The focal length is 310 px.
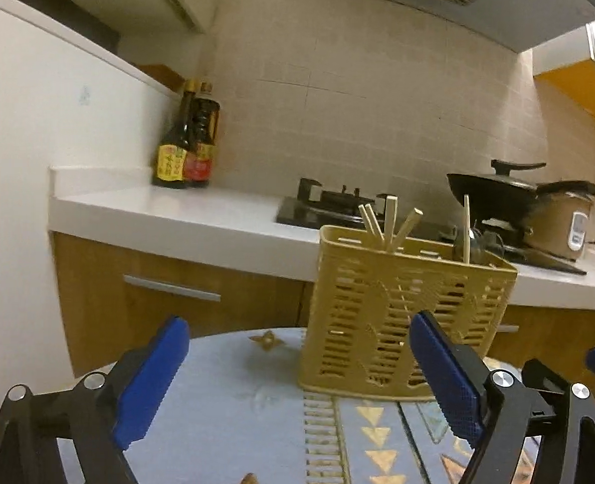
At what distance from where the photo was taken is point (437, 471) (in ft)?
0.56

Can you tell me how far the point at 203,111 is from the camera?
2.450 feet

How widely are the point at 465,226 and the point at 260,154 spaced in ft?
2.48

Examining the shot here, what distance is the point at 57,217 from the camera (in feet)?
1.16

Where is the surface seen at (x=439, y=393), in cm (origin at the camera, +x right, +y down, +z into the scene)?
(4.4, 4.7, 8.0)

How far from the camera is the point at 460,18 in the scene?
2.543ft

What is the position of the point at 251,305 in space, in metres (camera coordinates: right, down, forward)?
(-0.059, 0.082, 0.393)

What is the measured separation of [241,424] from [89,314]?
34.3 centimetres

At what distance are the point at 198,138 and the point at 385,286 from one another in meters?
0.68

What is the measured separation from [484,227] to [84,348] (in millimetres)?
926

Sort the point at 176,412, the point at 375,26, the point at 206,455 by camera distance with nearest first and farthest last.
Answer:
1. the point at 206,455
2. the point at 176,412
3. the point at 375,26

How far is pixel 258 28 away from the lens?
820 mm

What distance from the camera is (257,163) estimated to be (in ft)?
3.01

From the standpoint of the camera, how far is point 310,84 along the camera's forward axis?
34.14 inches

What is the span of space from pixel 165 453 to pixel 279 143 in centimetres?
86.8

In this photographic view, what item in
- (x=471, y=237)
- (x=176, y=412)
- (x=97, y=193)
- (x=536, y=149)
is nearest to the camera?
(x=176, y=412)

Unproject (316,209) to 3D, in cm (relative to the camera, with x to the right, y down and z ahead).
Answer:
(3.7, -6.5, 61.5)

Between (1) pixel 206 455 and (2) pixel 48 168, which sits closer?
(1) pixel 206 455

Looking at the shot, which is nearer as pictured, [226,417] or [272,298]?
[226,417]

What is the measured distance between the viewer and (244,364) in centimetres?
29.1

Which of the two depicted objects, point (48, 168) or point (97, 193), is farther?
point (97, 193)

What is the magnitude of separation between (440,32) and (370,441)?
1177 millimetres

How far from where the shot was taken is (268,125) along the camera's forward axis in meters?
0.89
